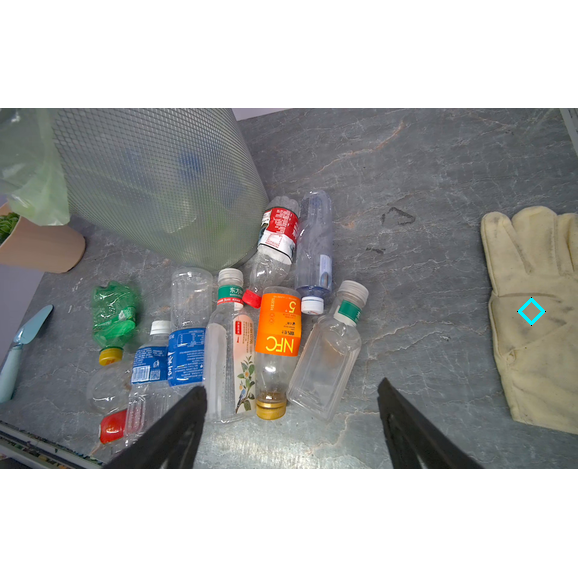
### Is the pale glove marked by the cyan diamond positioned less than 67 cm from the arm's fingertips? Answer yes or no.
yes

